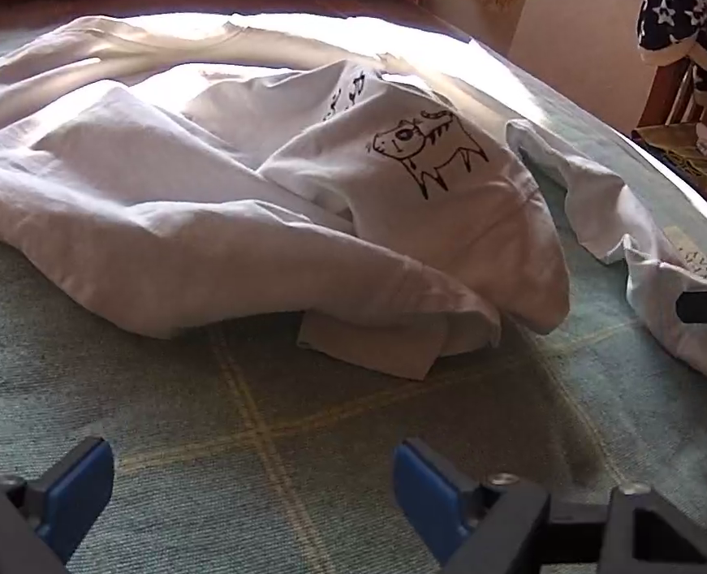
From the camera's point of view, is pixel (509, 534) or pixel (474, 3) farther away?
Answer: Pixel (474, 3)
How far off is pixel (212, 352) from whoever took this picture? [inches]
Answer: About 9.9 inches
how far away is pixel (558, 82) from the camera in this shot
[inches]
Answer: About 72.2 inches
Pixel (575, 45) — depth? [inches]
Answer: About 68.4 inches
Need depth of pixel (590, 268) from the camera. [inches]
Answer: About 15.8 inches
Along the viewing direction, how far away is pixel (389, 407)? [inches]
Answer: About 10.1 inches
